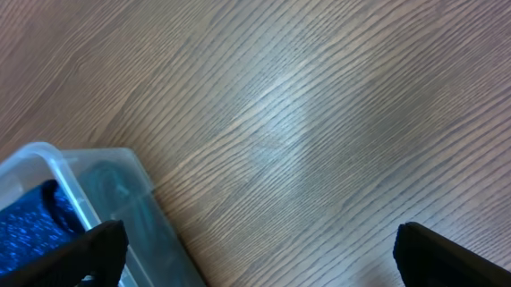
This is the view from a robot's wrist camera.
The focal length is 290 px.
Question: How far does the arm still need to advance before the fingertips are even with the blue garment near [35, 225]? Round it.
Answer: About 0.16 metres, forward only.

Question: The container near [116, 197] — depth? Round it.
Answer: Roughly 0.35 metres.

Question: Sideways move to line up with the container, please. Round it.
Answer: 0.18 metres left or so.

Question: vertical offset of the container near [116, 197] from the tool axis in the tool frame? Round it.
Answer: The gripper's vertical error to the container near [116, 197], expressed in its own frame, is 0.15 metres down.

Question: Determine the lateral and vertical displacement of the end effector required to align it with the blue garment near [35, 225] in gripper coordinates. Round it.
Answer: It's 0.24 metres left and 0.15 metres down in the gripper's frame.

